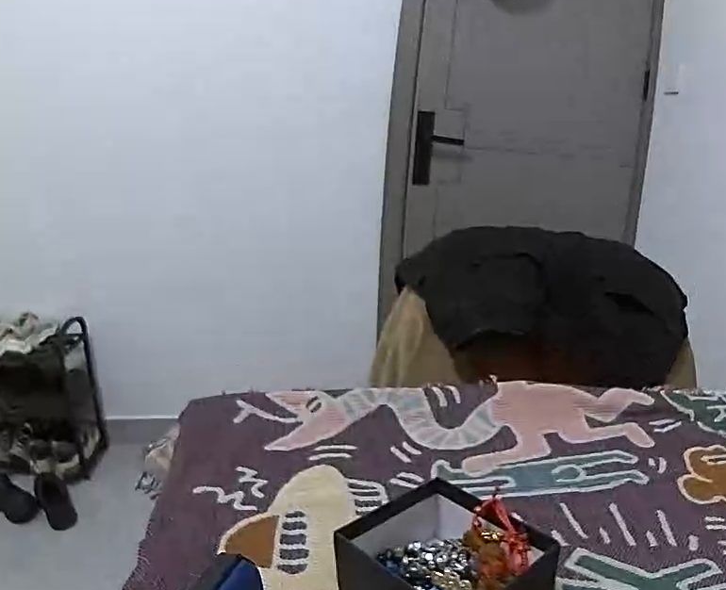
(1) When you look at this photo, can you tell me which of the two, the spot at pixel (458, 301) or the spot at pixel (205, 203), is positioned farther away from the camera that took it?
(A) the spot at pixel (458, 301)
(B) the spot at pixel (205, 203)
Solution: B
(2) When you look at this photo, can you tell me which of the two, the spot at pixel (712, 94) or the spot at pixel (230, 336), is positioned farther away from the camera that took it?
(A) the spot at pixel (230, 336)
(B) the spot at pixel (712, 94)
Solution: A
(3) Tell me the distance between the camera and the spot at pixel (213, 208).
(A) 1.22 m
(B) 1.83 m
Solution: B
(4) Distance from the spot at pixel (230, 336) to the spot at pixel (213, 208)?
(A) 0.43 m
(B) 0.70 m
Solution: A
(5) How far are the spot at pixel (205, 203) and the spot at pixel (458, 301) from each other?
(A) 1.98 m
(B) 1.21 m
Solution: B
(6) The spot at pixel (392, 235): more than 1 m from the lens or not?
(A) No
(B) Yes
Solution: B
(7) depth of the spot at pixel (471, 153)
(A) 1.83 m
(B) 1.22 m
Solution: A
